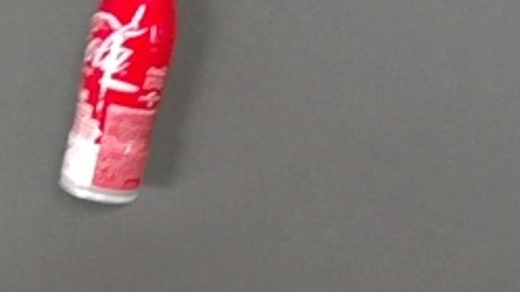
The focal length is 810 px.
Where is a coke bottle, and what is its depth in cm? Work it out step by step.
Position in the image: (130, 40)
Opposite edges: (89, 42), (171, 59)
Span in pixels = √((171 - 89)² + (59 - 42)²) = 84 px
Physical span ≈ 4.9 cm
Distance = focal length × physical span / span in pixels = 810 × 4.9 / 84 = 47.3 cm
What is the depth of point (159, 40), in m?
0.478
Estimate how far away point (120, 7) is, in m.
0.466
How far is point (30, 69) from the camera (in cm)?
52.5
